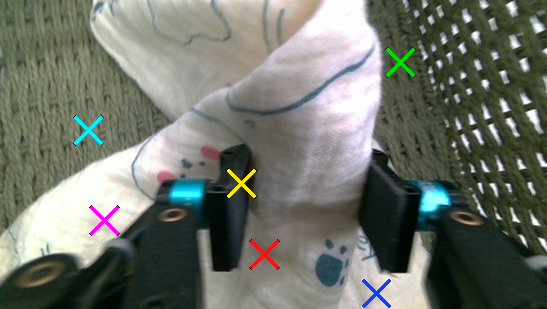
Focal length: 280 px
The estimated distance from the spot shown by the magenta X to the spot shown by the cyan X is 6.0 centimeters.
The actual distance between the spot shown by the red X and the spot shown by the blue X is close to 7.3 centimeters.
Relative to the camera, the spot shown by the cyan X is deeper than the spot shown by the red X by 4.5 centimeters.
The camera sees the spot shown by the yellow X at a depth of 8.9 centimeters.
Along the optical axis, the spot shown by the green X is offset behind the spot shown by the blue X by 3.0 centimeters.
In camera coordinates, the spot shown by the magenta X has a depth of 12.8 centimeters.
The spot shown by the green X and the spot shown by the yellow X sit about 14.1 centimeters from each other.
